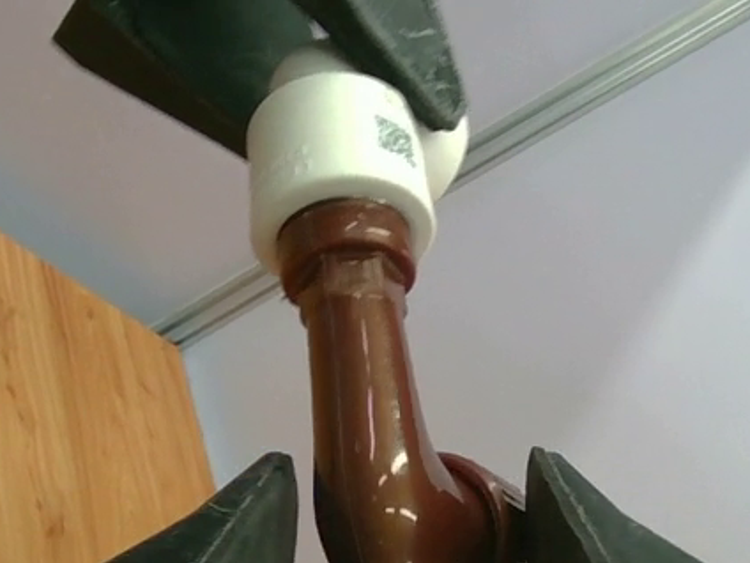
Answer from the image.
Tell me whether the jaws would still fall short of the short white elbow fitting once pushed 81 mm along their axis.
no
Could you work out how far sideways the hand has to go to line up with the short white elbow fitting? (Unit: mm) Roughly is fine.
left: 7
